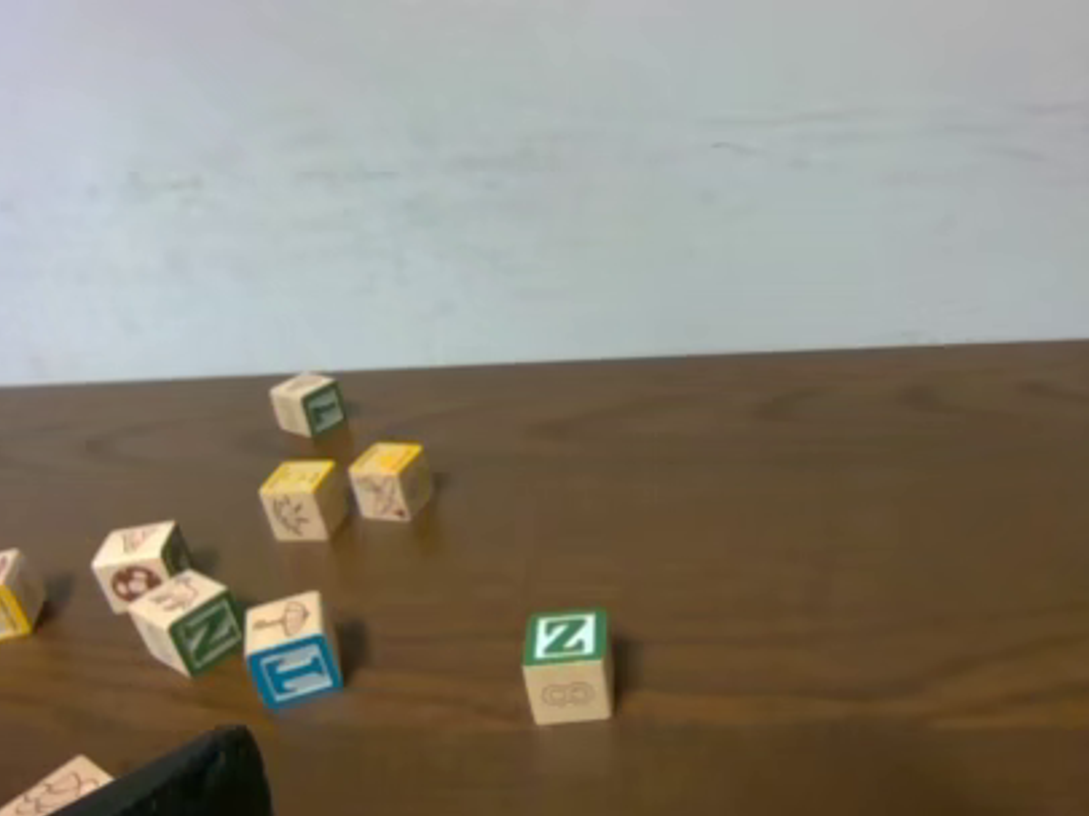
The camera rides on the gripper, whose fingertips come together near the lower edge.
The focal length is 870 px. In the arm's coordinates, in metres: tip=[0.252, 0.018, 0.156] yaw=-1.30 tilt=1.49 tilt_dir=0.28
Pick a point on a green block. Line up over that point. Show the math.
Green block: at (569, 632)
Going straight down, the gripper lands: below the picture
Gap right in the picture ≈ -0.055 m
Gap up in the picture ≈ 0.194 m
Picture right, in the arm's axes = (cos(yaw), sin(yaw)) = (cos(-1.30), sin(-1.30)) = (0.267, -0.964)
Picture up, in the arm's axes = (-sin(yaw), cos(yaw)) = (0.964, 0.267)
Move = gap right · picture right + gap up · picture up = -0.055 · (0.267, -0.964) + 0.194 · (0.964, 0.267) = (0.172, 0.105) m
New position = tip + move = (0.252, 0.018) + (0.172, 0.105) = (0.424, 0.123) m
Distance to move = √(0.172² + 0.105²) = 0.202 m
Lined up before moving (within 0.02 m)? 0.202 ≥ 0.02, so no
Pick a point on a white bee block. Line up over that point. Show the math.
White bee block: at (140, 554)
Going straight down, the gripper lands: below the picture
Gap right in the picture ≈ -0.261 m
Gap up in the picture ≈ 0.263 m
Picture right, in the arm's axes = (cos(yaw), sin(yaw)) = (cos(-1.30), sin(-1.30)) = (0.267, -0.964)
Picture up, in the arm's axes = (-sin(yaw), cos(yaw)) = (0.964, 0.267)
Move = gap right · picture right + gap up · picture up = -0.261 · (0.267, -0.964) + 0.263 · (0.964, 0.267) = (0.184, 0.322) m
New position = tip + move = (0.252, 0.018) + (0.184, 0.322) = (0.436, 0.340) m
Distance to move = √(0.184² + 0.322²) = 0.371 m
Lined up before moving (within 0.02 m)? 0.371 ≥ 0.02, so no
